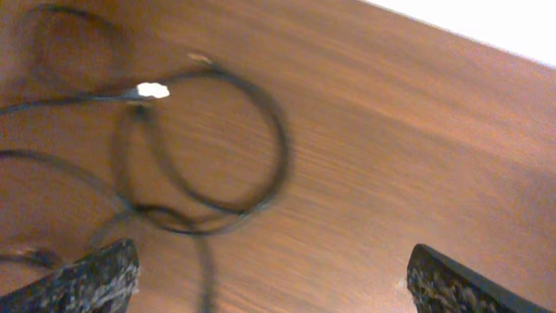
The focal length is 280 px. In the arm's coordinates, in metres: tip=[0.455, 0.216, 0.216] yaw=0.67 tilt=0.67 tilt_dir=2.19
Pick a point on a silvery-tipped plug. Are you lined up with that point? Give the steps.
Silvery-tipped plug: at (154, 89)
Going straight down, the gripper lands at: (270, 228)
Offset right in the picture ≈ -0.144 m
Offset up in the picture ≈ 0.164 m
Picture right, in the arm's axes = (cos(yaw), sin(yaw)) = (cos(0.67), sin(0.67)) = (0.784, 0.621)
Picture up, in the arm's axes = (-sin(yaw), cos(yaw)) = (-0.621, 0.784)
Move = offset right × picture right + offset up × picture up = -0.144 × (0.784, 0.621) + 0.164 × (-0.621, 0.784) = (-0.215, 0.039) m
Target = tip + move = (0.455, 0.216) + (-0.215, 0.039) = (0.240, 0.255) m
Length of the move = √((-0.215)² + 0.039²) = 0.219 m
Lined up (within 0.02 m)? 0.219 ≥ 0.02, so no
